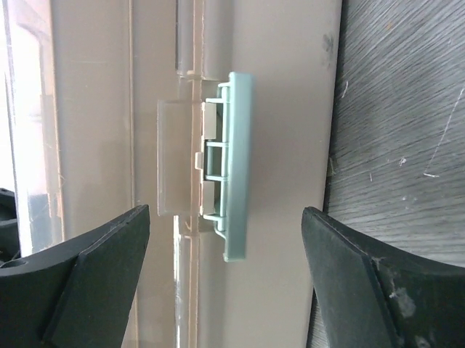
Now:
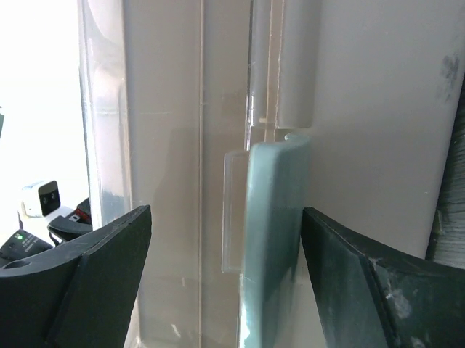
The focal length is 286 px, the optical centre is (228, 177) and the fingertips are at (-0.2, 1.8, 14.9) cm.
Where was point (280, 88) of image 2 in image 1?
[205, 43]
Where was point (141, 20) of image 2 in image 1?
out of view
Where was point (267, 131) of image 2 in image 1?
[194, 82]
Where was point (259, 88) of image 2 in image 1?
[186, 43]
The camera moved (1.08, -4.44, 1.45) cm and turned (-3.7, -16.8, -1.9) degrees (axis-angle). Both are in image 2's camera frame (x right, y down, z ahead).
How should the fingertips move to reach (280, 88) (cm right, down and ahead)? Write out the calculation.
Same point in image 1: (205, 43)
Lens distortion: small
With the camera's turn undone = (205, 43) rotated by (3.7, 16.8, 1.9) degrees = (296, 17)
Disparity in y = 17 - 88 = -71 px
Pixels from centre = 17 - 177 = -160 px
Depth = (focal length * move down - pixels from centre * move ahead) / disparity = (286 * (-4.44) - (-160) * 1.45) / (-71) = (-1269.84 - (-232)) / (-71) = -1037.84 / (-71) = 14.6 cm
Right of the camera = (x - centre x) * depth / focal length = (280 - 228) * 14.6 / 286 = 2.7 cm
Down from the camera = (y - centre y) * depth / focal length = (88 - 177) * 14.6 / 286 = -4.5 cm
From the fingertips = (right, down, depth) - fingertips = (2.7, -4.5, 14.6) - (-0.2, 1.8, 14.9) = (2.9, -6.3, -0.3) cm
Would closing now pinch that exact spot? no
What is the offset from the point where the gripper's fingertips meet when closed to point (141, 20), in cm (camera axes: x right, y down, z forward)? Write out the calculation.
Same point in image 1: out of view, so can't triangulate
Depth by eye ≈ 15.6 cm
Right of the camera = (x - centre x) * depth / focal length = (141 - 228) * 15.6 / 286 = -4.7 cm
Down from the camera = (y - centre y) * depth / focal length = (20 - 177) * 15.6 / 286 = -8.6 cm
From the fingertips = (right, down, depth) - fingertips = (-4.7, -8.6, 15.6) - (-0.2, 1.8, 14.9) = (-4.5, -10.4, 0.7) cm
Would closing now pinch that exact spot? no
